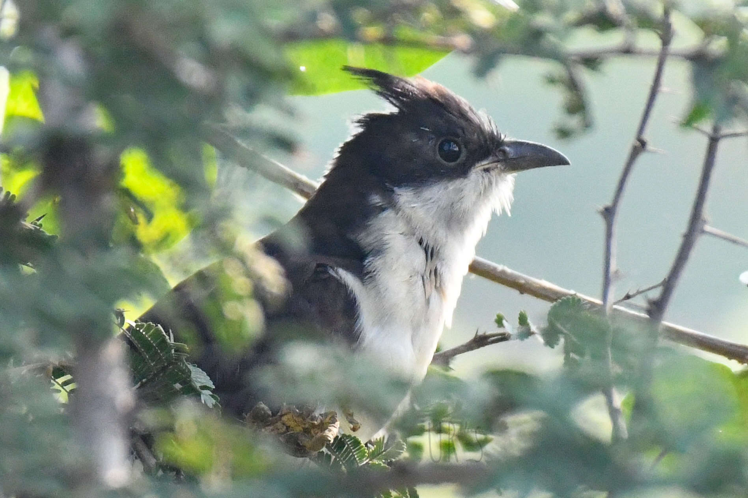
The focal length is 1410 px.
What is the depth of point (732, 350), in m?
0.455
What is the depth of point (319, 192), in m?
0.532
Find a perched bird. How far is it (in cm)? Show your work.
Location: (377, 237)
Endpoints: (218, 389), (493, 123)
Span in pixels = sqrt((493 - 218)^2 + (389 - 123)^2) = 383 px
Physical span ≈ 13.8 cm
Depth = focal length * physical span / span in pixels = 1410 * 13.8 / 383 = 50.8 cm
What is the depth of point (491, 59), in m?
0.281
